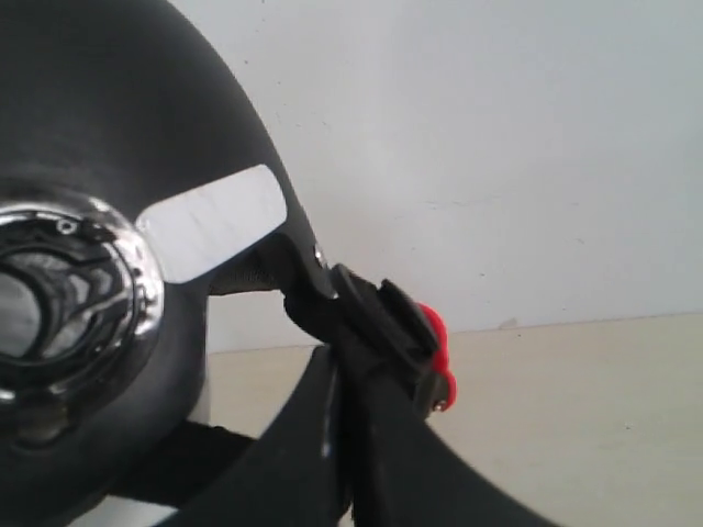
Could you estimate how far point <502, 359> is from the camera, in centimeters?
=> 52.7 centimeters
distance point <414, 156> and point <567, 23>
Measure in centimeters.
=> 17.0 centimeters
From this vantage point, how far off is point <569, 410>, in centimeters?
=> 43.7 centimeters
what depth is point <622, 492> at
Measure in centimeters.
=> 35.4 centimeters
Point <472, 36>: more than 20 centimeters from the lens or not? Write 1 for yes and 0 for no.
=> 1
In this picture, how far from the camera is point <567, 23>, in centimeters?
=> 43.8 centimeters
